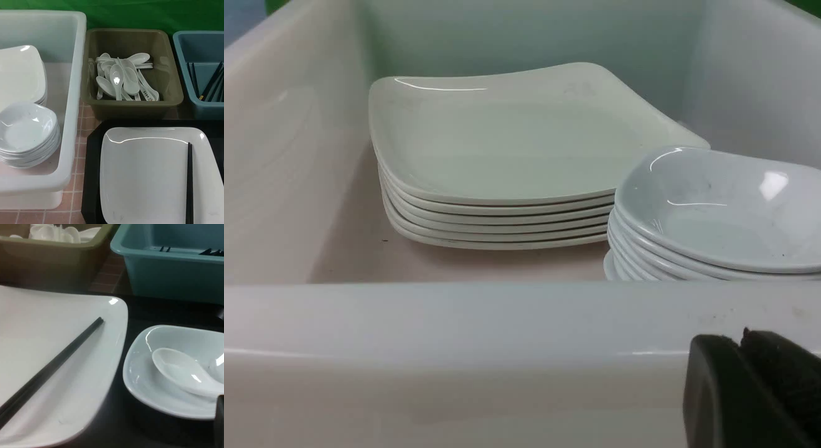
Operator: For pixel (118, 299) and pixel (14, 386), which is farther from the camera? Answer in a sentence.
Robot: Out of pixel (118, 299) and pixel (14, 386), the one further from the camera is pixel (118, 299).
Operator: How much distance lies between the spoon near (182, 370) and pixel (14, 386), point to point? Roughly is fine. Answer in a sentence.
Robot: Taking depth into account, the spoon near (182, 370) and pixel (14, 386) are 18 cm apart.
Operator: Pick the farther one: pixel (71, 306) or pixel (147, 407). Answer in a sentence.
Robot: Of pixel (71, 306) and pixel (147, 407), the one sitting further away is pixel (71, 306).
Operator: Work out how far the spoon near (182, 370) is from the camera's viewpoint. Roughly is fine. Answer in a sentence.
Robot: From where the picture was taken, the spoon near (182, 370) is about 30 cm away.
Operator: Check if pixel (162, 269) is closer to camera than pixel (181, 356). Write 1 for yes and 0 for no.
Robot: 0
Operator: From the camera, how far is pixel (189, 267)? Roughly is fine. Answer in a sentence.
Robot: The distance between the lens and pixel (189, 267) is 36 cm.
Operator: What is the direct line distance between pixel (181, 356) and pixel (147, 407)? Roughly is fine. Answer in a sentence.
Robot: Pixel (147, 407) lies at a distance from pixel (181, 356) of about 7 cm.
